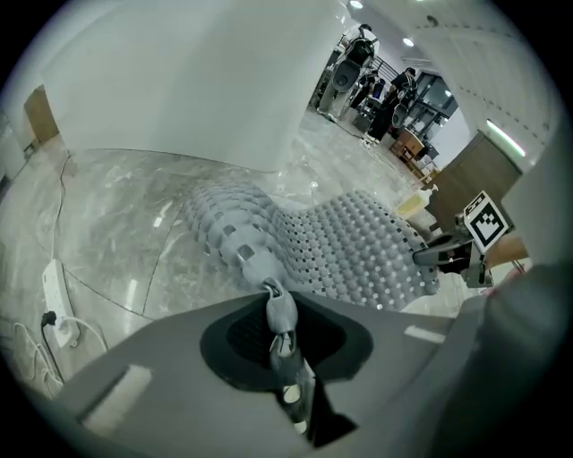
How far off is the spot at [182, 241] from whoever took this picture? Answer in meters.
Looks like 0.276 m.

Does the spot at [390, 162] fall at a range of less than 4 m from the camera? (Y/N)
Y

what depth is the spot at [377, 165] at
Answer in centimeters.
About 119.4 cm from the camera.

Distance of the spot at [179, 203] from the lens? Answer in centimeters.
About 32.0 cm.

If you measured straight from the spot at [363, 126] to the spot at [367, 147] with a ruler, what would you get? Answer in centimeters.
It comes to 193.6 cm.

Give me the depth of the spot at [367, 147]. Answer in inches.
It's about 58.0 in away.

